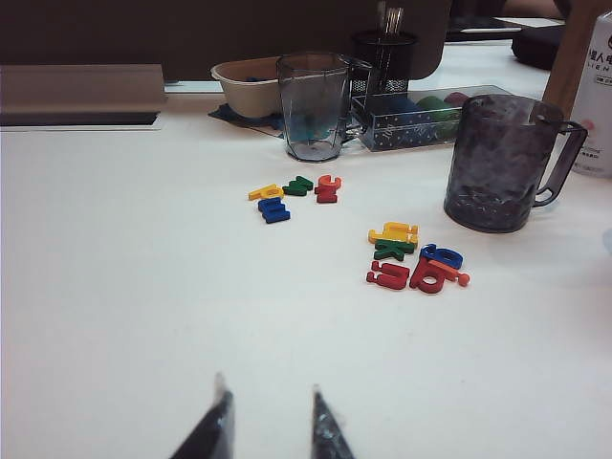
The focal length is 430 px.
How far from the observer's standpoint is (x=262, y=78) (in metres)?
0.62

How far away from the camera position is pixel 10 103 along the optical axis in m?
0.63

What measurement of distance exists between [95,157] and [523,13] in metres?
1.37

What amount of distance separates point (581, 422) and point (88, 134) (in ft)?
1.87

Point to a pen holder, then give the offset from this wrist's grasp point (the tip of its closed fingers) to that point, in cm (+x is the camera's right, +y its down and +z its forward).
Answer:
(382, 57), offset (10.3, -26.3, 48.2)

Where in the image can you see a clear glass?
(313, 106)

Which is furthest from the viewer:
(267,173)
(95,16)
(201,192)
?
(95,16)

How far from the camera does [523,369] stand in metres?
0.26

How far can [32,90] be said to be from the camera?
0.62 m

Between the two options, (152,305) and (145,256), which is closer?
(152,305)

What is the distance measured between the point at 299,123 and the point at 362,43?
192 millimetres

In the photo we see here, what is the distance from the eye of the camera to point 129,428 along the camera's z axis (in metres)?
0.23

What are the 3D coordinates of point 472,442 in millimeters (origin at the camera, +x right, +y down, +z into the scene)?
(83, 110, 224)

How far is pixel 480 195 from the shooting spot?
365mm

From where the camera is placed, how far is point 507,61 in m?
0.87

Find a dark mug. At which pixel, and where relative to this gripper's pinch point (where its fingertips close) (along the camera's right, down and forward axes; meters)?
[502, 163], offset (0.159, -0.088, 0.248)

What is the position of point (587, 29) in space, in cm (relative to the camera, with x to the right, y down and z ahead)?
(31.7, -22.8, 49.8)

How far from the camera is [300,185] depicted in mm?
436

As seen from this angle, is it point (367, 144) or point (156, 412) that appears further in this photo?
point (367, 144)

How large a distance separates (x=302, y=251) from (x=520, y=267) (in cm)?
17.1
